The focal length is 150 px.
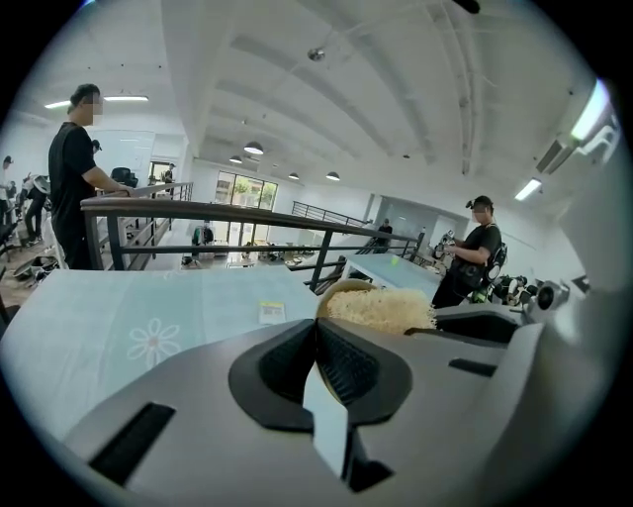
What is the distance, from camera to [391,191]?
4.798 m

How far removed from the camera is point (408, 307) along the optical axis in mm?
102

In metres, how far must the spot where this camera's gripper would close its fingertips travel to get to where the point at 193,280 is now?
0.621

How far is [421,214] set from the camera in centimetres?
474.5

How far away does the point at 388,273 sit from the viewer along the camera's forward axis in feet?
4.029

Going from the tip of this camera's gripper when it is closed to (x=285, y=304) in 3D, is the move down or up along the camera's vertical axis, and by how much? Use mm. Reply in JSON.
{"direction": "down", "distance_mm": 159}

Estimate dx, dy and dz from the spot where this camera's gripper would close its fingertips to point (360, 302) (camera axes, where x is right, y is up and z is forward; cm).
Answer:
(2.5, 1.5, -1.0)

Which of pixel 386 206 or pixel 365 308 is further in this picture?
pixel 386 206

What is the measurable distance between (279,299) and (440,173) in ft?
18.966

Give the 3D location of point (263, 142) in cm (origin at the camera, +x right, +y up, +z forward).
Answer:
(-195.3, 412.9, 490.6)

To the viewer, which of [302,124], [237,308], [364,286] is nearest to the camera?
[364,286]

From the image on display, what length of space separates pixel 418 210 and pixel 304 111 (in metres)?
4.985

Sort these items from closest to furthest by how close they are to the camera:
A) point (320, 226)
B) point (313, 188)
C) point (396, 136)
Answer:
1. point (320, 226)
2. point (396, 136)
3. point (313, 188)

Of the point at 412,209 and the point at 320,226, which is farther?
the point at 412,209

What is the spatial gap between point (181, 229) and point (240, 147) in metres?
4.381

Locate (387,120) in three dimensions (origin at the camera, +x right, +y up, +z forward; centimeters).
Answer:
(177.3, 311.8, 274.1)

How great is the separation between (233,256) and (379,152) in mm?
6790

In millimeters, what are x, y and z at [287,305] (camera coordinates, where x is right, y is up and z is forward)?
(-101, -215, 539)

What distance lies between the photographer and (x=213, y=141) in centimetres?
424.5

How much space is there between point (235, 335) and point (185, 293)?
254mm

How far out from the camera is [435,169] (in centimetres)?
368.7

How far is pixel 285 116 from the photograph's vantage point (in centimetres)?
336.4

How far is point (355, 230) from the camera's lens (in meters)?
1.465

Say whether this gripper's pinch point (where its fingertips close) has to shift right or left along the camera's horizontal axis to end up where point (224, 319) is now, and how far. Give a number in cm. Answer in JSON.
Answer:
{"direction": "left", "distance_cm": 28.2}

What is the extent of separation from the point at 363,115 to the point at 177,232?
4977 mm

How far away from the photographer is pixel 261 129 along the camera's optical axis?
403.4 centimetres

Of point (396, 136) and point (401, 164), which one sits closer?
point (396, 136)
